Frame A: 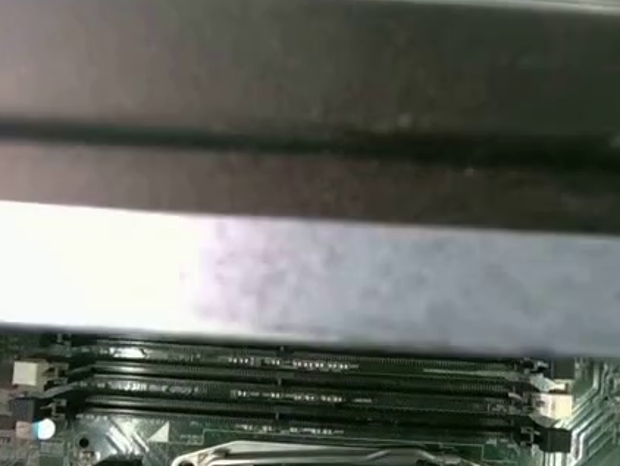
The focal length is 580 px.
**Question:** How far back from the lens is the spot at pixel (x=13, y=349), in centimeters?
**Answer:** That's 19 cm.

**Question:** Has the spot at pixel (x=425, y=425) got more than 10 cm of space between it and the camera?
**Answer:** yes

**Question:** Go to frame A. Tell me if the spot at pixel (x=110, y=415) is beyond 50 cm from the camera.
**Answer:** no

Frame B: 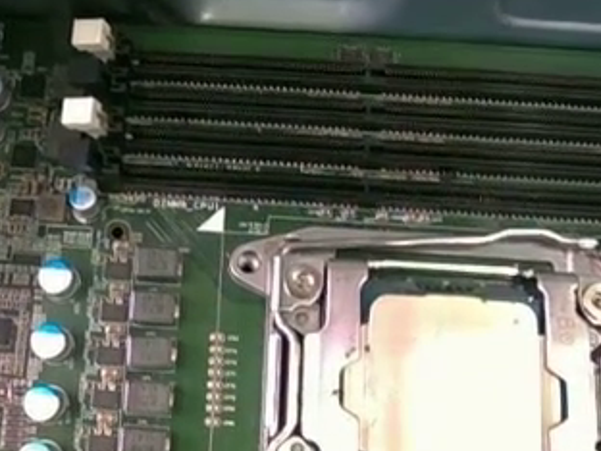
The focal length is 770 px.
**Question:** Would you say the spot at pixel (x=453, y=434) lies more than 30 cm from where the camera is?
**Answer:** no

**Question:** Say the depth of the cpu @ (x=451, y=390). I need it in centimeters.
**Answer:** The camera is 18 cm from the cpu @ (x=451, y=390).

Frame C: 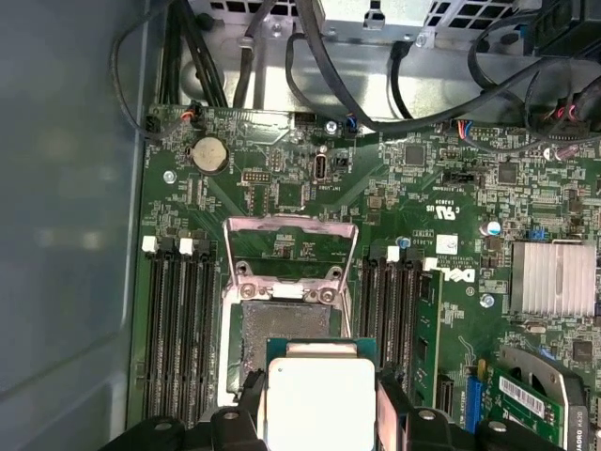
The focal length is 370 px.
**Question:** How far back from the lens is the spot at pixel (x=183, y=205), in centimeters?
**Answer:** About 22 cm from the camera.

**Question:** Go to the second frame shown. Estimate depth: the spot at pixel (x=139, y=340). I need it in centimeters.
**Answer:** Maybe 17 cm.

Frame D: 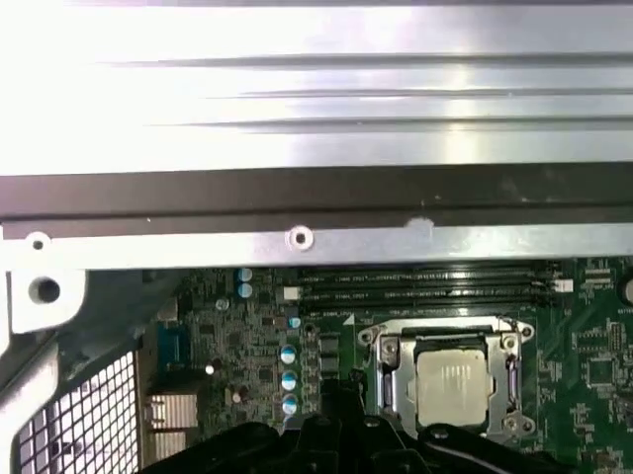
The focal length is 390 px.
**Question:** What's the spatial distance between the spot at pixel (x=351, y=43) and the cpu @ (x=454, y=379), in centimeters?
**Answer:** The distance is about 21 cm.

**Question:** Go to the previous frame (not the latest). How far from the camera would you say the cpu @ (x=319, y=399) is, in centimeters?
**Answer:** Roughly 15 cm from the viewpoint.

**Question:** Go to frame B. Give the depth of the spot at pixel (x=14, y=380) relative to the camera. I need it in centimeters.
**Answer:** It's 17 cm away.

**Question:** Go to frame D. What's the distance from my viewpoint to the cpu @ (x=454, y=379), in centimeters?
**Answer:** Roughly 22 cm from the viewpoint.

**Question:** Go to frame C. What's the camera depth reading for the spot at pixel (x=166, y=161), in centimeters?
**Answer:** That's 22 cm.

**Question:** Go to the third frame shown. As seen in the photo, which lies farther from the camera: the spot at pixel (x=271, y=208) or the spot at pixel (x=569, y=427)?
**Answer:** My answer is the spot at pixel (x=271, y=208).

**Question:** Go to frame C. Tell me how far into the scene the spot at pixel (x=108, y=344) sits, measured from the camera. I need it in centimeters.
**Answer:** Maybe 20 cm.

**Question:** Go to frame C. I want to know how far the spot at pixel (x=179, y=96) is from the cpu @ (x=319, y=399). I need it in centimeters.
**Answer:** Approximately 20 cm.

